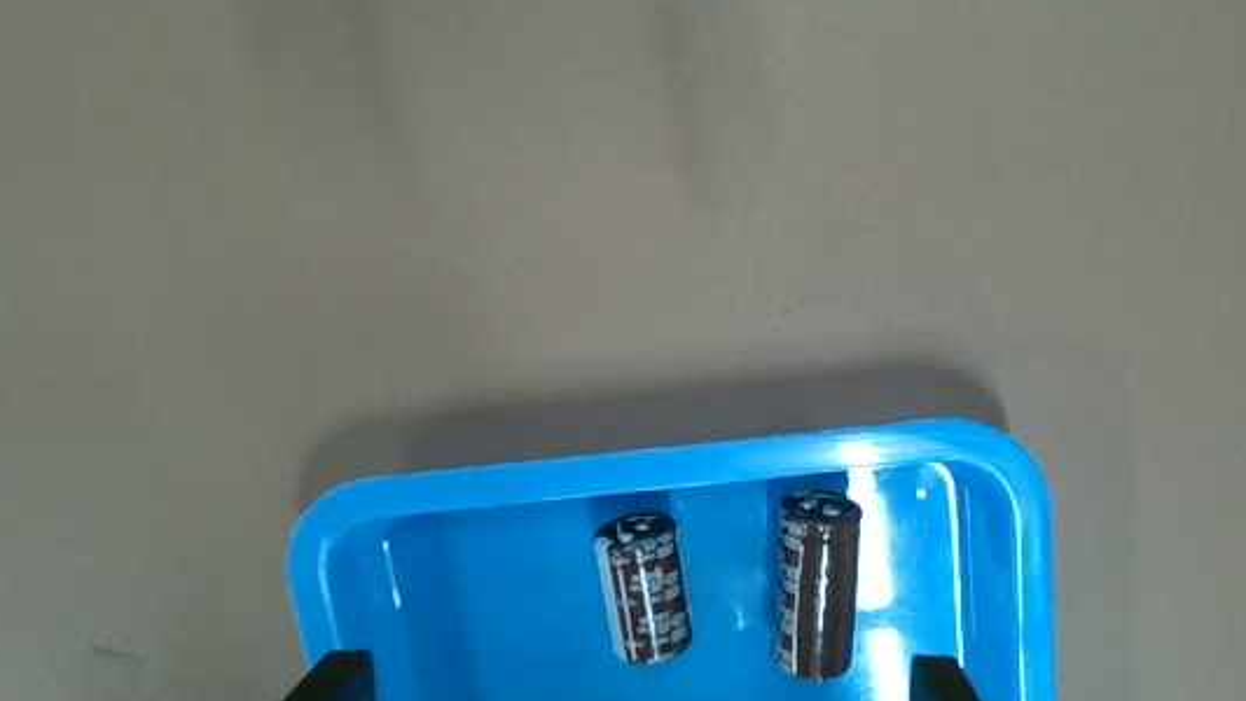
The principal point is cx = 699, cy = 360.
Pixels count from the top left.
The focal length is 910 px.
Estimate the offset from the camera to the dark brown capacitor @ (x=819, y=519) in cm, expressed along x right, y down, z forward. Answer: [4.1, 5.4, 31.0]
